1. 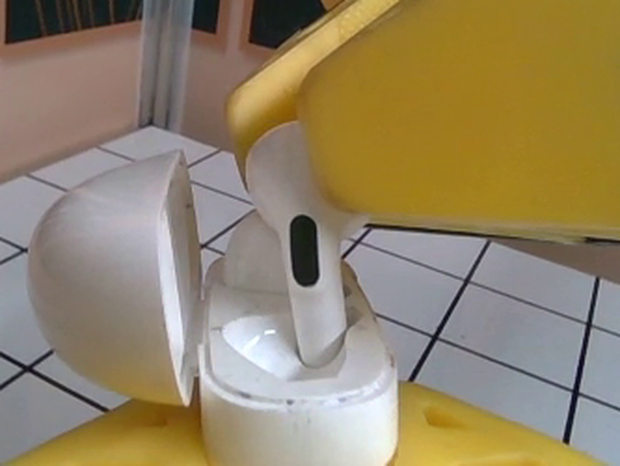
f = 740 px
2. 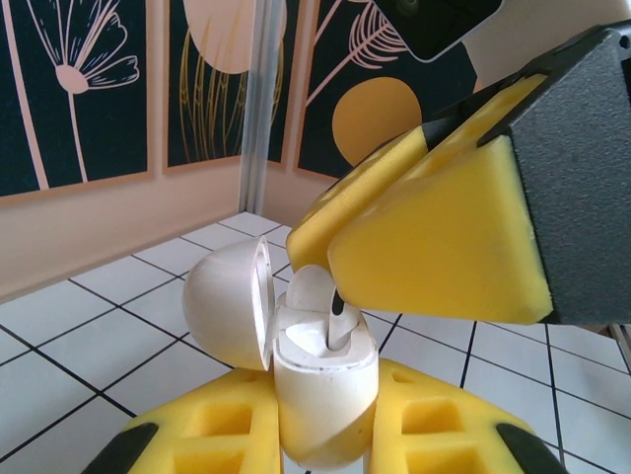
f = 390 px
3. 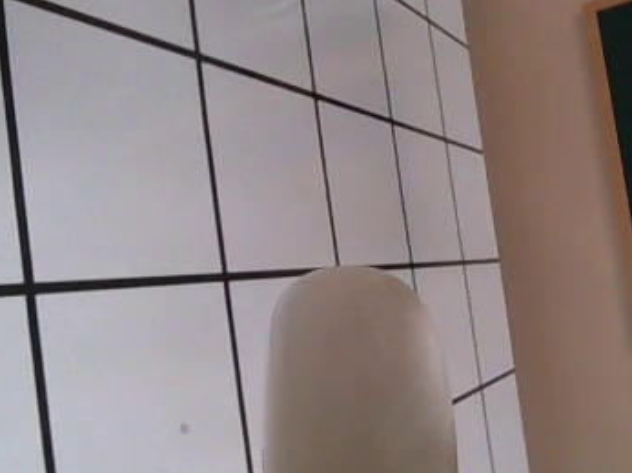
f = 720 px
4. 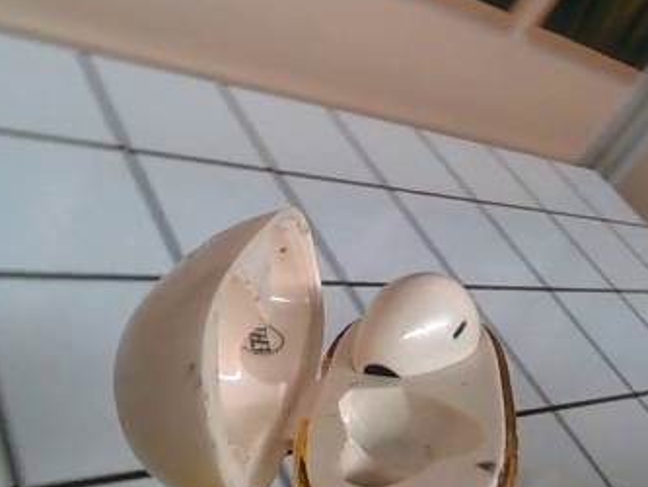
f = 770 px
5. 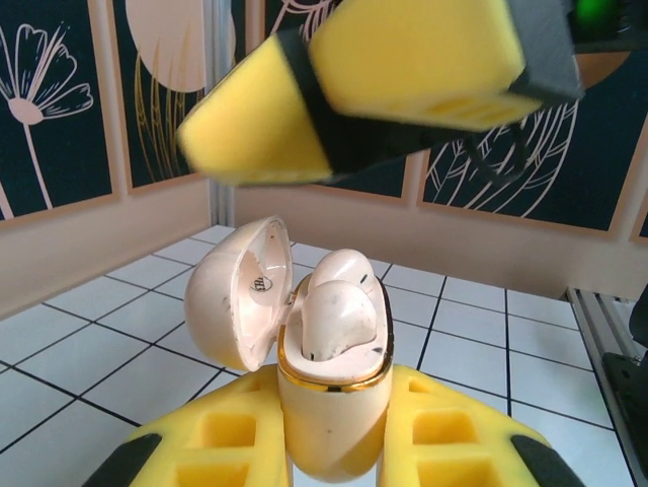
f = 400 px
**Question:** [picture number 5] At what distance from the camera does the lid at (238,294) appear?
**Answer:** Approx. 2.7 inches

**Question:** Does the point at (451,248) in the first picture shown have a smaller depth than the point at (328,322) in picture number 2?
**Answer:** No

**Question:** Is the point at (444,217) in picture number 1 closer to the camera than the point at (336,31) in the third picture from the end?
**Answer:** Yes

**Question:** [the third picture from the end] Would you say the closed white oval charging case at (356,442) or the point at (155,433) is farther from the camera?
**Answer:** The point at (155,433)

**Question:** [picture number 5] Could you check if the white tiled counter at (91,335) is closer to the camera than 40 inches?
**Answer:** Yes

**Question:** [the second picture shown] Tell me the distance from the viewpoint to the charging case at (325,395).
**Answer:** Approx. 2.9 inches

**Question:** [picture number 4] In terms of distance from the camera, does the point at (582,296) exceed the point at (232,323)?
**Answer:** Yes

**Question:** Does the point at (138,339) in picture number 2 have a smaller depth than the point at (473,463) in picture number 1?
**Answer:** No

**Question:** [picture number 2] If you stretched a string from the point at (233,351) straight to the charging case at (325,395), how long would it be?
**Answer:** Approx. 0.8 inches

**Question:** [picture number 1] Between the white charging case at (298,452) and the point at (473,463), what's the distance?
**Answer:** Approx. 0.7 inches

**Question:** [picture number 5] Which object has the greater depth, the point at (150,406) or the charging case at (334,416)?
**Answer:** The point at (150,406)

